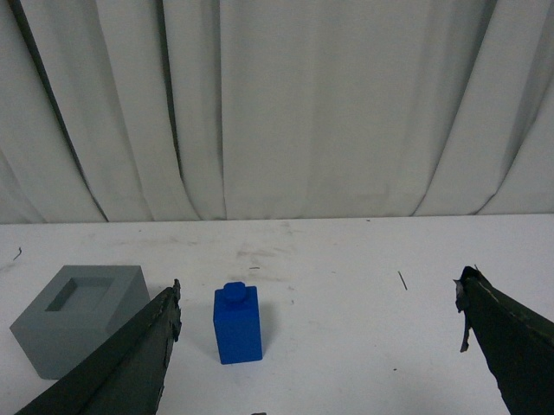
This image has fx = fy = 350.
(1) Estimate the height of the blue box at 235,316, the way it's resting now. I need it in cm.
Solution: 8.7 cm.
